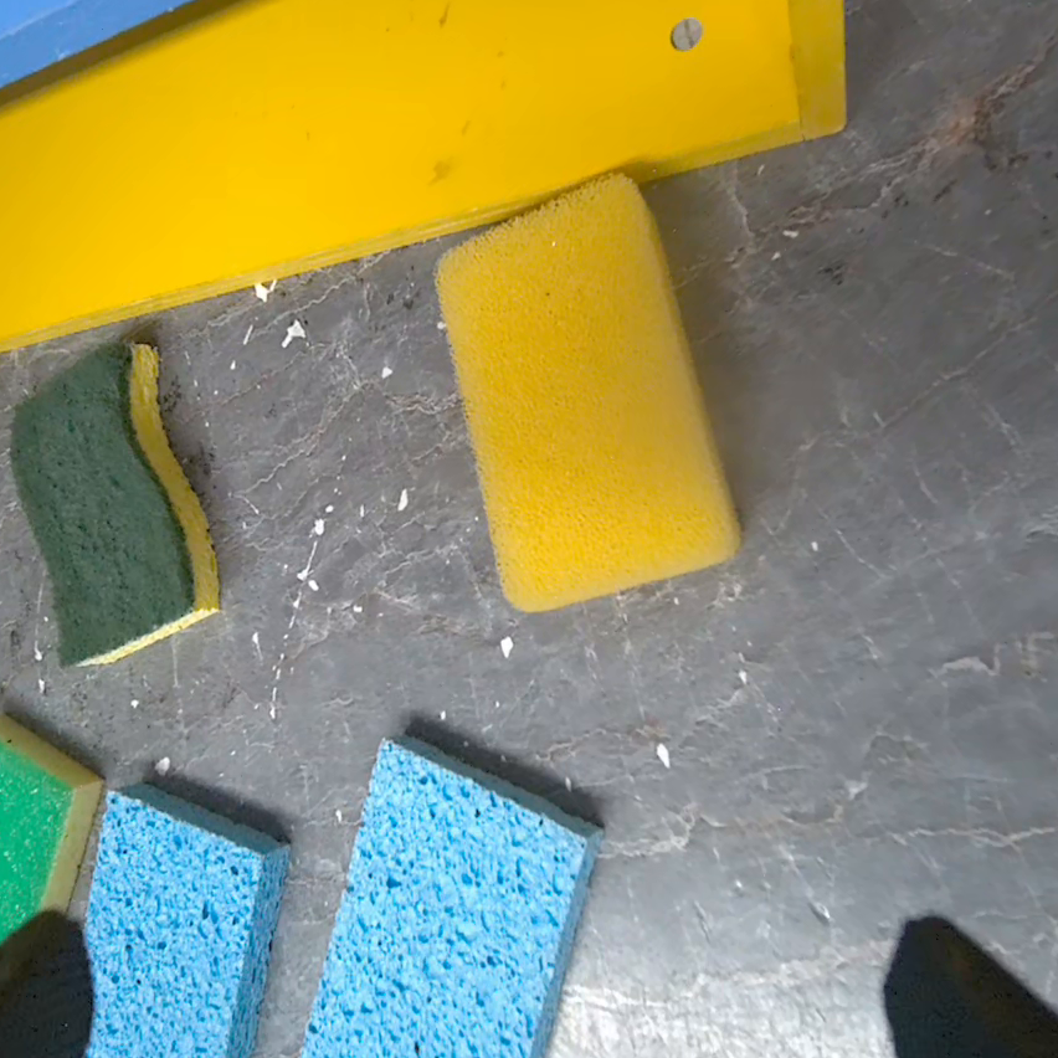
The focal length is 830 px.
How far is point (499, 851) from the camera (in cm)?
25.8
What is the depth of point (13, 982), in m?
0.081
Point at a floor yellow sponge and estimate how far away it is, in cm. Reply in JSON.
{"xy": [586, 401], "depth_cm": 24.8}
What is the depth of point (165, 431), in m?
0.348
